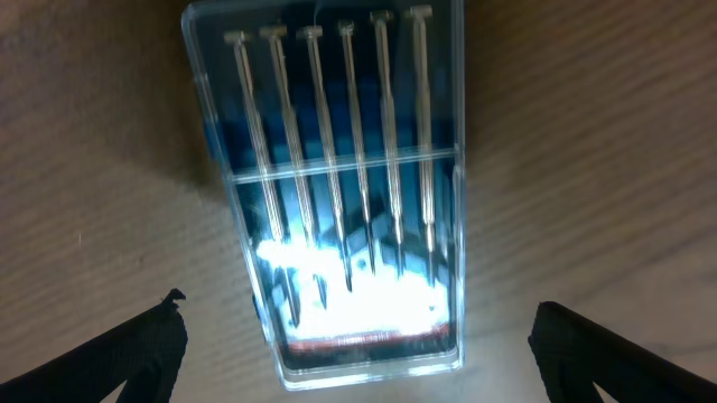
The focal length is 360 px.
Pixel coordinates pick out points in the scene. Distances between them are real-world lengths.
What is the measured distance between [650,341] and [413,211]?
131 mm

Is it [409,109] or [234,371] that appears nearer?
[409,109]

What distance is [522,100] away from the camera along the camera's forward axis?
115mm

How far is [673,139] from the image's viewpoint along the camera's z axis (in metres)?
0.122

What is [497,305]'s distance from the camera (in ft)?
0.479

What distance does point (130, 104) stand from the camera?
0.363 feet

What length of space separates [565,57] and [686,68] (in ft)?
0.130

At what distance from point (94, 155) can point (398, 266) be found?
0.106 meters

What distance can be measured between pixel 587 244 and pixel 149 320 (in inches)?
5.72

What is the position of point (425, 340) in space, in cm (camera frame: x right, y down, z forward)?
(2.7, 5.5, 14.0)

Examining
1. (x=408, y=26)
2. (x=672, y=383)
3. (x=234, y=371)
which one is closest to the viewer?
(x=672, y=383)

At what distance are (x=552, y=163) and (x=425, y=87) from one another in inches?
2.21

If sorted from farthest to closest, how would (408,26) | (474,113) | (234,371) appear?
(234,371) > (474,113) > (408,26)

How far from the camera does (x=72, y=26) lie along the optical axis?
102 millimetres

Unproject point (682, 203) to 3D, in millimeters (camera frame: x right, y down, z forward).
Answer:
(120, 1, 131)

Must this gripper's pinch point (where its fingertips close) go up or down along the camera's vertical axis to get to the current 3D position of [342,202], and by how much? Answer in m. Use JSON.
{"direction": "up", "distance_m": 0.034}

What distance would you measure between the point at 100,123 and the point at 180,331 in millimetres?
70

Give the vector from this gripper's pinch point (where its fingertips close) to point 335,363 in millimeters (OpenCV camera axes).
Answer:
(-8, 30, 48)

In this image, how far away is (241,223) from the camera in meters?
0.114

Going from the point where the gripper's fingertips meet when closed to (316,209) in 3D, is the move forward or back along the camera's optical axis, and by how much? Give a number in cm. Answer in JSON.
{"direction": "forward", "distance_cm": 2.0}

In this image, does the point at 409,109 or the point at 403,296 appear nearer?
the point at 409,109

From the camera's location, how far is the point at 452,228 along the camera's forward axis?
12.1cm

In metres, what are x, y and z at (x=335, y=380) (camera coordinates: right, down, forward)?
(-0.008, 0.072, 0.145)

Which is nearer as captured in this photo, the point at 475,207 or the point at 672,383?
the point at 672,383

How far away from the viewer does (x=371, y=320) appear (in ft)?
0.444

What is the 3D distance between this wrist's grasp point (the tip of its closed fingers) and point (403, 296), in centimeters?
4.1

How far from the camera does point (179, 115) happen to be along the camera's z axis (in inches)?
4.44
